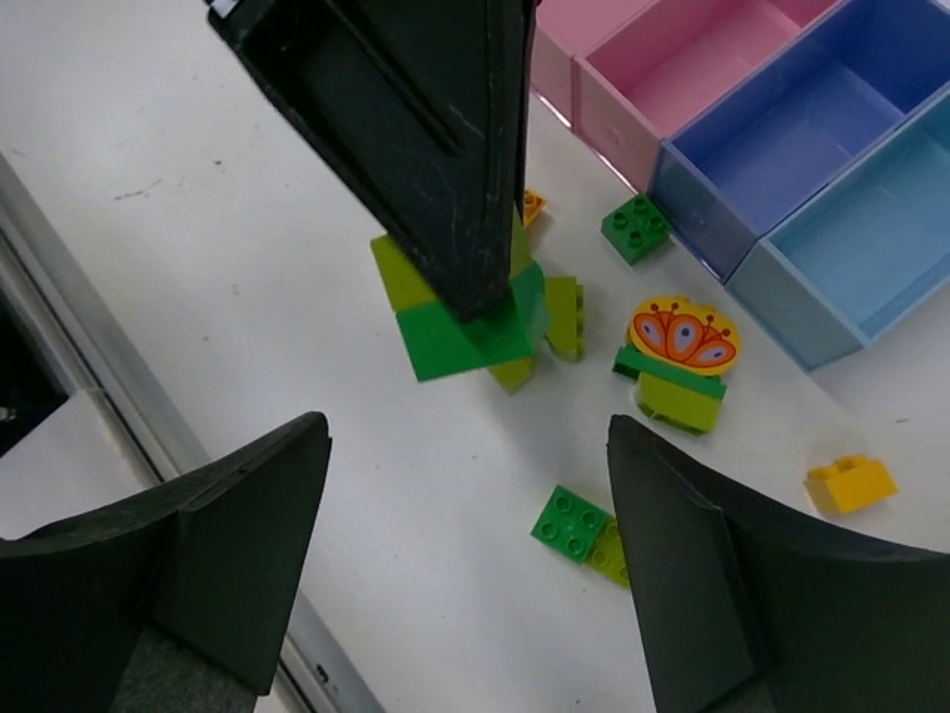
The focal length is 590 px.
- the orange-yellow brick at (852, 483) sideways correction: 199 mm to the right
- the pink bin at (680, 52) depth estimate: 407 mm
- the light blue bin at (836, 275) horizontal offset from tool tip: 221 mm to the right
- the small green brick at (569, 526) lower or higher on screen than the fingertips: lower
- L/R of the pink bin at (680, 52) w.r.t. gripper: right
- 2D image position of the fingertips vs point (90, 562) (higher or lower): higher
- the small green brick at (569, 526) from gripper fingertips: 188 mm
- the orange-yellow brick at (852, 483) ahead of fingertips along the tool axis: 64 mm
